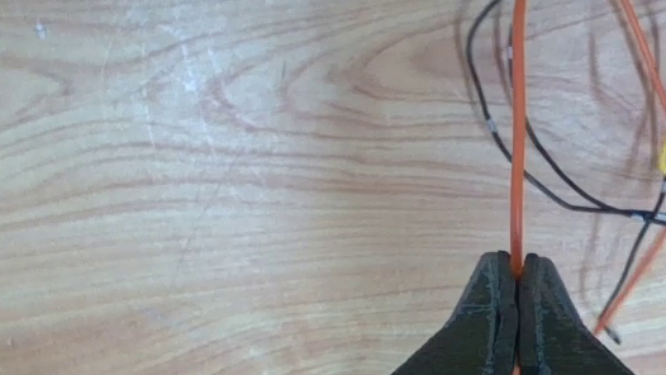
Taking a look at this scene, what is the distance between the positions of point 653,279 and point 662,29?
3.08 inches

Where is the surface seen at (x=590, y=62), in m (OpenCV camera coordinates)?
(0.070, -0.034, 0.214)

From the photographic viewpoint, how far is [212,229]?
0.235 m

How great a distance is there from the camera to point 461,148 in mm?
225

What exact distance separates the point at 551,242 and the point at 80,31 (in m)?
0.135

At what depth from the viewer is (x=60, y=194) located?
0.758 feet

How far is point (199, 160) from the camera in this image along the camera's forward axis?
0.227m

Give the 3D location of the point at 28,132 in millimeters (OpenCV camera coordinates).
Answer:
(-73, -14, 225)

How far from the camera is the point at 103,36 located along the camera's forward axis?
215 millimetres

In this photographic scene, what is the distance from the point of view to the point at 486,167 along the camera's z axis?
0.227m

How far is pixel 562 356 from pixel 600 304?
162 mm

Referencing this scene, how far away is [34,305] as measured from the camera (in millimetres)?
243

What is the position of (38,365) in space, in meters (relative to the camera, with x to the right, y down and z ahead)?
(-0.078, 0.049, 0.250)

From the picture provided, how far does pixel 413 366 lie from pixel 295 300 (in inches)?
5.96

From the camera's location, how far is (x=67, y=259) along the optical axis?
9.38 inches

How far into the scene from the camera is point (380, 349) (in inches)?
9.81

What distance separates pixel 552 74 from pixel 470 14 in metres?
0.028

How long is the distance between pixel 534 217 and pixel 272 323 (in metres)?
0.081
